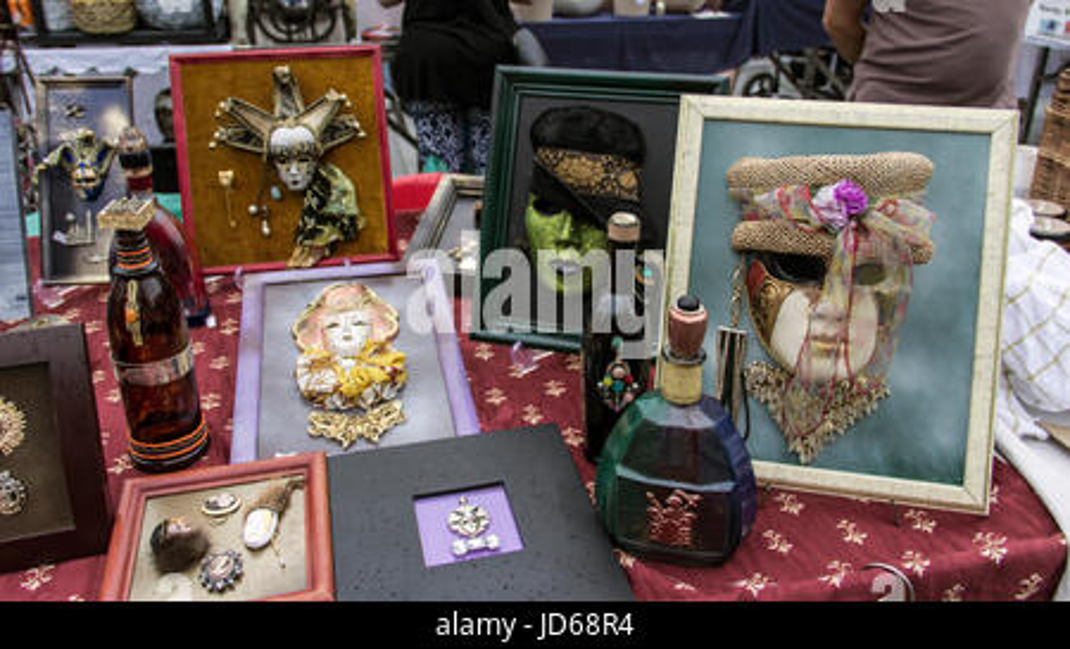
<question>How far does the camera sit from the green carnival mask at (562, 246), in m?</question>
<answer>1.234 metres</answer>
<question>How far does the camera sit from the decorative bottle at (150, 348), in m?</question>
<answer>1.021 metres</answer>
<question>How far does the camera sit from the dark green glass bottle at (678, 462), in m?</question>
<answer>0.934 metres</answer>
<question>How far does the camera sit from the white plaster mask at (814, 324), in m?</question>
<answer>1.032 metres</answer>
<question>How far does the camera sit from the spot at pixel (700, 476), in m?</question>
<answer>0.932 metres</answer>
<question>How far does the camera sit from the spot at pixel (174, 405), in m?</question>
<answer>1.057 metres</answer>
